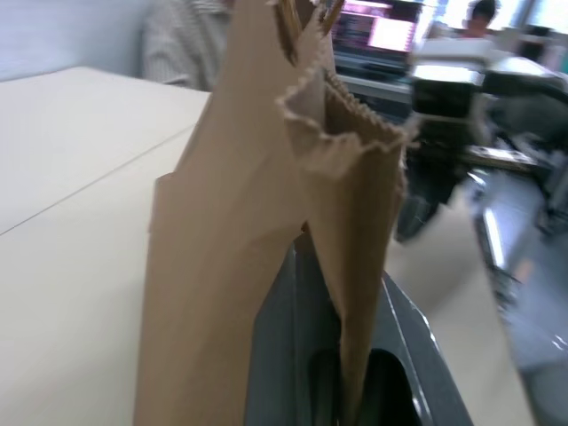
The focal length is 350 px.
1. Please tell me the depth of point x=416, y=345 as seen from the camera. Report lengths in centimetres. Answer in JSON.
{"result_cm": 6.3}
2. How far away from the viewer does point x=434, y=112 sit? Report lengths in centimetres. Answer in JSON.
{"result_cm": 24.9}
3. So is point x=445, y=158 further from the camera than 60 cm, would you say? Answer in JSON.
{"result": false}
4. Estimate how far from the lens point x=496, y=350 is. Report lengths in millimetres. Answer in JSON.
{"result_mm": 258}
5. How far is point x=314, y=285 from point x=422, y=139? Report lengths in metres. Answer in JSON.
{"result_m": 0.236}
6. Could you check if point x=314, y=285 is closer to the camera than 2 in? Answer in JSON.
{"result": false}
